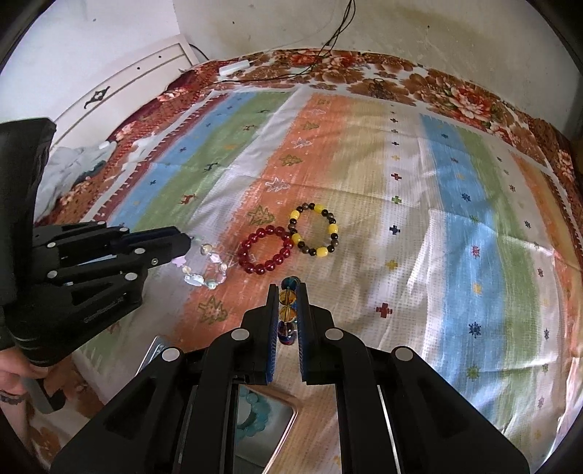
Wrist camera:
deeper object, the surface at (437, 109) vs the surface at (133, 112): the surface at (133, 112)
farthest of the surface at (294, 413) and the surface at (405, 81): the surface at (405, 81)
distance camera to the surface at (122, 166): 18.7 inches
measured depth of the surface at (410, 284): 9.5 inches
estimated 3D distance, the surface at (263, 88) to the surface at (294, 413): 32.7 inches
camera range to the surface at (263, 88): 24.9 inches
